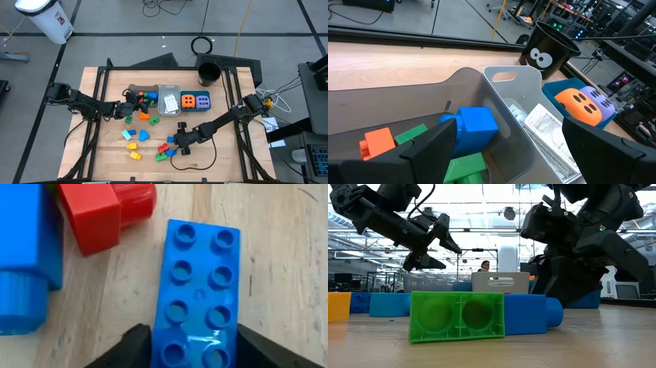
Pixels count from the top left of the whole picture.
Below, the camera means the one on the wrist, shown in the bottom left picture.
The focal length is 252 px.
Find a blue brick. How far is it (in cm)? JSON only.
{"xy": [198, 301], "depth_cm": 9.9}
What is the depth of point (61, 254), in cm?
11.5
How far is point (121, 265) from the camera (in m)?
0.120
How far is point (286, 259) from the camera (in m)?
0.127
